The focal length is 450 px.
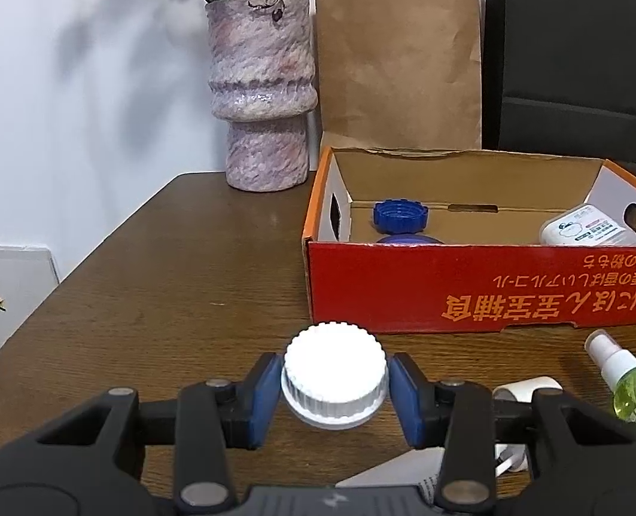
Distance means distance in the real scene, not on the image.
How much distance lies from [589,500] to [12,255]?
1.03 m

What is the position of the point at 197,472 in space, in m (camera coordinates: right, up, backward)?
(-0.020, -0.035, -0.066)

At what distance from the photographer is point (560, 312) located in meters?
0.28

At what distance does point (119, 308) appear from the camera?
0.34 metres

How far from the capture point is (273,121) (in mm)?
514

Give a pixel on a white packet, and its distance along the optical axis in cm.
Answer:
(585, 227), 32.4 cm

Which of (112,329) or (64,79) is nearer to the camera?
(112,329)

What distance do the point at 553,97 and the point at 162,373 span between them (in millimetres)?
491

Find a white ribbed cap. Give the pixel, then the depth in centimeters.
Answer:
(335,375), 14.7 centimeters

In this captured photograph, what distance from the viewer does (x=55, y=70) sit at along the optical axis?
61.6cm

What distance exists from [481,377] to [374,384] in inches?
5.64

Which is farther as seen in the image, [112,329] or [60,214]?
[60,214]

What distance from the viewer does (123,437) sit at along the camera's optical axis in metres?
0.08

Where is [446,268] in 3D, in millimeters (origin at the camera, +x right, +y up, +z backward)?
(79, -7, -267)

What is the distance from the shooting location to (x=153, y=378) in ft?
0.88

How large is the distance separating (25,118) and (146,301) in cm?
58.4

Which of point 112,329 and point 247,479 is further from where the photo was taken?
point 112,329

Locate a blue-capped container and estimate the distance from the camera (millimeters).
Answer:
(401, 215), 422 millimeters

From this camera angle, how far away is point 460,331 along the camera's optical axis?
29.5 centimetres

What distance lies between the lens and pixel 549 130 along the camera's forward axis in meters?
0.46
